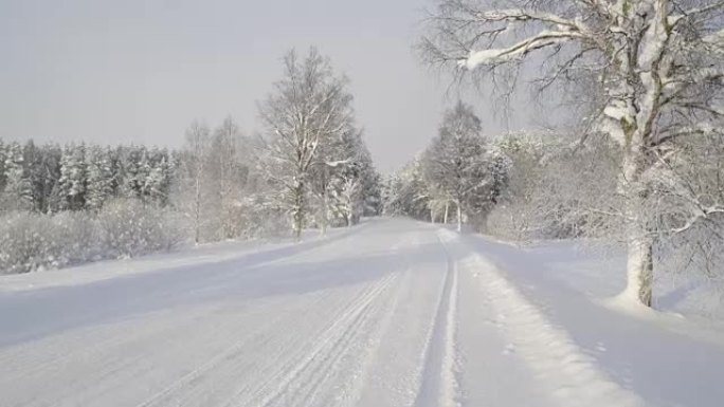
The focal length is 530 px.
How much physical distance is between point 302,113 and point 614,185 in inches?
884

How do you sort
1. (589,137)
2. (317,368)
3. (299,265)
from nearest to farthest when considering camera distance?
(317,368) < (589,137) < (299,265)

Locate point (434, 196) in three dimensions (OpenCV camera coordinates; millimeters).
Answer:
(8820, -901, 64438)

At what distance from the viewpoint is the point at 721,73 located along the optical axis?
8.88m

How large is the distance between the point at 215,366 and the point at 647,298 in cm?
843

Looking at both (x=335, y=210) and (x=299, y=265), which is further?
(x=335, y=210)

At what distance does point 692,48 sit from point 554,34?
2468 mm

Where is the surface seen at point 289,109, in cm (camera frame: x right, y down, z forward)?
(-411, -534, 3000)

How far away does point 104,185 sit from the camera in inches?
2832

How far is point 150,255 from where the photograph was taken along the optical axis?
18406mm

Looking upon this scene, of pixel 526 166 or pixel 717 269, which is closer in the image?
pixel 717 269

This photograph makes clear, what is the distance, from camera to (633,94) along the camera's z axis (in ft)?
31.6

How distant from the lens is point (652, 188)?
8.89 m

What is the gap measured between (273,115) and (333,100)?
369cm

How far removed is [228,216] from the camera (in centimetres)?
3384

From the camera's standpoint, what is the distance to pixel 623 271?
20.6 meters

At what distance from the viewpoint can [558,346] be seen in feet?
21.7

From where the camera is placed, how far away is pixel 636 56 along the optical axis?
31.0 ft

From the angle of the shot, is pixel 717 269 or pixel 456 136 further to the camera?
pixel 456 136

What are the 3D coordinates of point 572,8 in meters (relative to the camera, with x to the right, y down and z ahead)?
(4.15, -3.84, 10.45)

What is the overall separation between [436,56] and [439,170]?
130 feet

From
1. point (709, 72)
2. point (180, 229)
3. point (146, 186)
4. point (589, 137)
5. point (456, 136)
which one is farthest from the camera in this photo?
point (146, 186)

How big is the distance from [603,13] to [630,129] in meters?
2.22
